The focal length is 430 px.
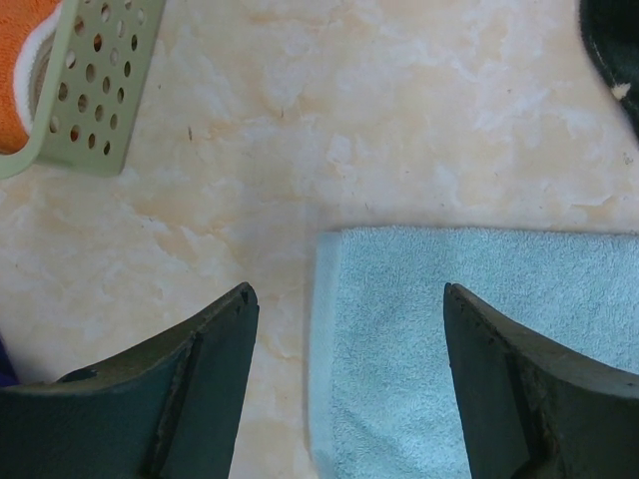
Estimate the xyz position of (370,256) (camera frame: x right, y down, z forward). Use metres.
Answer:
(0.031, 0.010, 0.254)

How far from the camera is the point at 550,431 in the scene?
68 millimetres

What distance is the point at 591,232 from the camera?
247 millimetres

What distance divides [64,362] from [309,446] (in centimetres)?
15.2

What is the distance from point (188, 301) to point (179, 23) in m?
0.17

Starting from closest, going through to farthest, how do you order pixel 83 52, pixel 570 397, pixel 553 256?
pixel 570 397 → pixel 83 52 → pixel 553 256

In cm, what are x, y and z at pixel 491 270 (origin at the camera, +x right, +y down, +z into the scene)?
(10.2, 1.9, 24.9)

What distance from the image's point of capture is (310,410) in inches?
10.01

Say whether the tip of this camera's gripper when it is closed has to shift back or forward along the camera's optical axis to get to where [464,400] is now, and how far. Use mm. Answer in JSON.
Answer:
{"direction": "back", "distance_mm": 30}

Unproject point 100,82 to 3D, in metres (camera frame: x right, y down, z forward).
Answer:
(-0.107, -0.077, 0.218)

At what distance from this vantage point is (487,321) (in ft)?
0.34

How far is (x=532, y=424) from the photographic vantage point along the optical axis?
7.5 centimetres

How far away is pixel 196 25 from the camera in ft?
0.86

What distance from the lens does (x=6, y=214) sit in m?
0.27

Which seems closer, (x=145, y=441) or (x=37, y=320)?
(x=145, y=441)

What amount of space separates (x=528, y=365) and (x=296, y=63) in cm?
22.9

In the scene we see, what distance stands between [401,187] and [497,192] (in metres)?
0.06

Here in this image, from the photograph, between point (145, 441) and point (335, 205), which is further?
point (335, 205)

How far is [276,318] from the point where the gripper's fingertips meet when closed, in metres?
0.12

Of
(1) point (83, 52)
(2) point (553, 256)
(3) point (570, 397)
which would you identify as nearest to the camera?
(3) point (570, 397)

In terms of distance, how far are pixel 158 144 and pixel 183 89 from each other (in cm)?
3.6

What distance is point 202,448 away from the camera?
9.6 cm

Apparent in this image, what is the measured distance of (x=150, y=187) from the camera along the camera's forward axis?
0.26 meters

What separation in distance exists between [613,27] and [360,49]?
0.487 ft

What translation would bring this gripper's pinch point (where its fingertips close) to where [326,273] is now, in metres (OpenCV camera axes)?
(-0.006, 0.001, 0.106)

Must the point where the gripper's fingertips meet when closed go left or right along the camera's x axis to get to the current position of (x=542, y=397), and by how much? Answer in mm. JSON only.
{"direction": "right", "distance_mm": 27}
